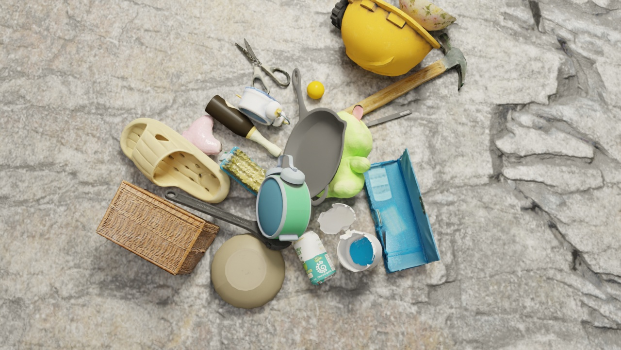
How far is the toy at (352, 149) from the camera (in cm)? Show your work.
Edge pixels: (359, 106), (348, 198)
True size across the line of sight ~ 19.1 cm
Apparent size = sqrt((359 - 348)**2 + (198 - 106)**2) = 93 px
Focal length ~ 450 px
Depth = focal length * true size / apparent size = 450 * 19.1 / 93 = 92.4 cm
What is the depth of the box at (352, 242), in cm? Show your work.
Edge pixels: (328, 209), (372, 268)
True size across the line of sight ~ 14.2 cm
Apparent size = sqrt((372 - 328)**2 + (268 - 209)**2) = 74 px
Depth = focal length * true size / apparent size = 450 * 14.2 / 74 = 86.4 cm
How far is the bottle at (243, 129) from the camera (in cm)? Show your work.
Edge pixels: (209, 102), (280, 154)
True size across the line of sight ~ 19.2 cm
Apparent size = sqrt((280 - 209)**2 + (154 - 102)**2) = 88 px
Depth = focal length * true size / apparent size = 450 * 19.2 / 88 = 98.2 cm
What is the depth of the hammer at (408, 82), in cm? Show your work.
Edge pixels: (346, 112), (446, 33)
True size across the line of sight ~ 28.8 cm
Apparent size = sqrt((446 - 346)**2 + (112 - 33)**2) = 127 px
Depth = focal length * true size / apparent size = 450 * 28.8 / 127 = 102.0 cm
